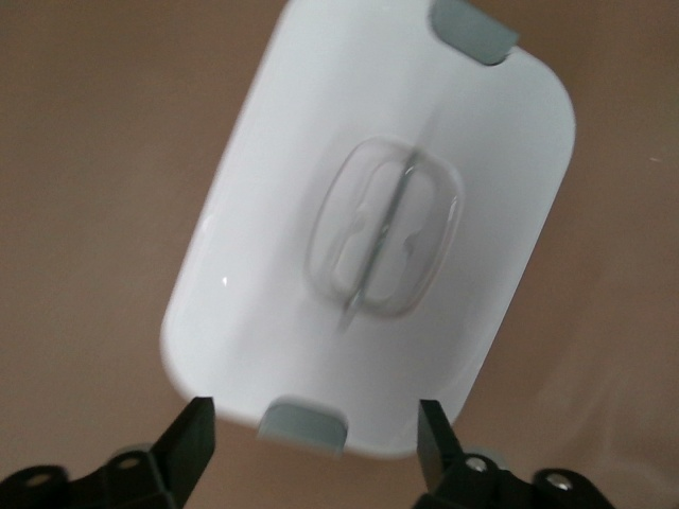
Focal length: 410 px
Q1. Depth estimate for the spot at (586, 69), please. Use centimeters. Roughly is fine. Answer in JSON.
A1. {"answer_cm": 46}

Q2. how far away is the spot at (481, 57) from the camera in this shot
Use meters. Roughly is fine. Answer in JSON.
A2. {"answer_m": 0.28}

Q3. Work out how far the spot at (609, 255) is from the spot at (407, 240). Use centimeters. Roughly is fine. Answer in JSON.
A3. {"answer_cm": 36}

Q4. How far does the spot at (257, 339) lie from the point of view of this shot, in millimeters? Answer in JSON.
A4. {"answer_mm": 283}

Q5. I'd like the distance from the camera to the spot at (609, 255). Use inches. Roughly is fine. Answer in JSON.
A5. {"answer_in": 20}

